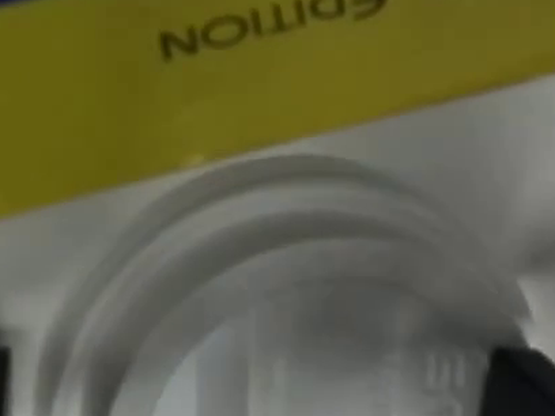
The surface at (455, 335) lies at roughly 168 mm from the camera.
The range from the camera to the surface at (486, 201) is 189 mm.
In the real scene, the surface at (433, 297) and the surface at (455, 335) are separated by 8 mm, point to point.
The surface at (180, 197) has a depth from the camera of 162 mm.
From the camera's viewpoint, the farther of the surface at (433, 297) and the surface at (282, 8) is the surface at (433, 297).
